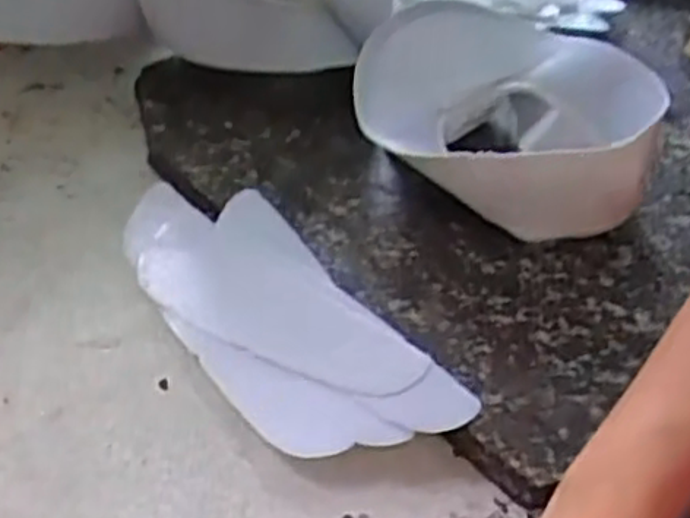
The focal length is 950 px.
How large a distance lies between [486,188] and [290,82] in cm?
14.7

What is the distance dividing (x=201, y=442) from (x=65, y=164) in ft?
0.69

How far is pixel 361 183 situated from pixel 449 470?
0.17 metres

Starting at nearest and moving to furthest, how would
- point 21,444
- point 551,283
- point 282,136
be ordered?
point 21,444 < point 551,283 < point 282,136

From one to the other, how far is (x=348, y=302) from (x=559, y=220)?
122mm

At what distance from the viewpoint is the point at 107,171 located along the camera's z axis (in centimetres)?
55.4

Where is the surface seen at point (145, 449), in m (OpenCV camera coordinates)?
(-0.089, 0.085, 0.425)

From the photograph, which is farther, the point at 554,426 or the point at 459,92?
the point at 459,92

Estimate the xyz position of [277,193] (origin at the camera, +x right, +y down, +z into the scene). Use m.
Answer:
(-0.037, -0.036, 0.520)

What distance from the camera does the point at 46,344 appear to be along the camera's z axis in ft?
1.50

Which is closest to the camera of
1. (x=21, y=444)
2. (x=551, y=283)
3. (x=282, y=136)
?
(x=21, y=444)

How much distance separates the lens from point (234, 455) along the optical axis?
425mm

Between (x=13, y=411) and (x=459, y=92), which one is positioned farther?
(x=459, y=92)

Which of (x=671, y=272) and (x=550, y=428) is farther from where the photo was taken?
(x=671, y=272)

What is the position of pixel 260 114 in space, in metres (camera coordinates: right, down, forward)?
(-0.050, -0.086, 0.567)

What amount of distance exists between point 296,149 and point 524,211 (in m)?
0.14

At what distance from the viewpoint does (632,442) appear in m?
0.38

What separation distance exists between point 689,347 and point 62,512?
26.8 centimetres

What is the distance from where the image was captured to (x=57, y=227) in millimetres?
519

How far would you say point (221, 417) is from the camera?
0.44 meters

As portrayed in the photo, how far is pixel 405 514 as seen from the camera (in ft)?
1.35

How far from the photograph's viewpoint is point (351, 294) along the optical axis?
473 mm

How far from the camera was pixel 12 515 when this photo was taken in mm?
396
